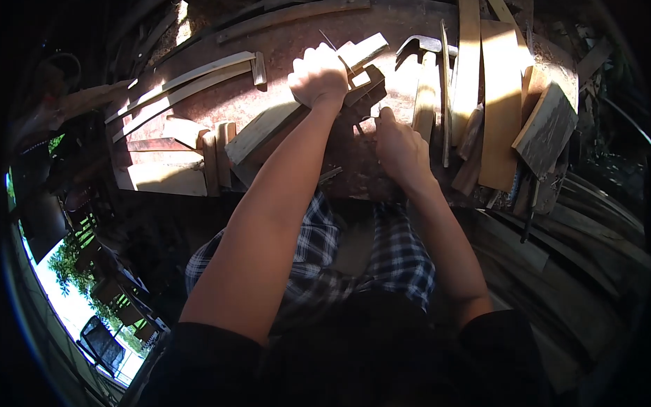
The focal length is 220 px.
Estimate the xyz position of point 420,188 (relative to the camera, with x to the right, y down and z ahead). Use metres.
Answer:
(0.127, -0.020, 0.265)

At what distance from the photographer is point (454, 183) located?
1.343 feet

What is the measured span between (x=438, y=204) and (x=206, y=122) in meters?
0.613

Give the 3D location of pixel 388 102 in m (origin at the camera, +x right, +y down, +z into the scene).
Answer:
(0.129, -0.210, 0.395)

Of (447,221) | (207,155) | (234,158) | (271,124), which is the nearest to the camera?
(447,221)

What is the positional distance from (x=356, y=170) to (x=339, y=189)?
6.5 centimetres

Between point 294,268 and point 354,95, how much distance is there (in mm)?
352

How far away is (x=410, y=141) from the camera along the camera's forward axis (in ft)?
0.899

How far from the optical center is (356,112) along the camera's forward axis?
16.61 inches

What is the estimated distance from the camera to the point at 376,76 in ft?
1.134

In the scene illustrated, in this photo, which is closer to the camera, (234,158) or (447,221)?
(447,221)

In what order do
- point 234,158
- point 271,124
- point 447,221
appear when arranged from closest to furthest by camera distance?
point 447,221, point 271,124, point 234,158

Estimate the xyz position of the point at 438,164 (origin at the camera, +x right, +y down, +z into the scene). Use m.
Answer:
(0.249, -0.087, 0.423)

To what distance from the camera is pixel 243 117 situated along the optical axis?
495 millimetres

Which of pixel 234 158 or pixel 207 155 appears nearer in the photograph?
pixel 234 158

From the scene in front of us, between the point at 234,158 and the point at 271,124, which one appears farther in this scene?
the point at 234,158

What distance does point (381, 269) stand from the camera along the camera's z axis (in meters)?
0.473

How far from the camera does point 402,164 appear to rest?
0.895 ft

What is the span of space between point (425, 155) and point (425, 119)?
0.134 meters

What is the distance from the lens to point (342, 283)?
1.344 ft

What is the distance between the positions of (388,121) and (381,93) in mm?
150

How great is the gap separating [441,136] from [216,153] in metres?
0.559

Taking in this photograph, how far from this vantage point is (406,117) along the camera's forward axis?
399 mm
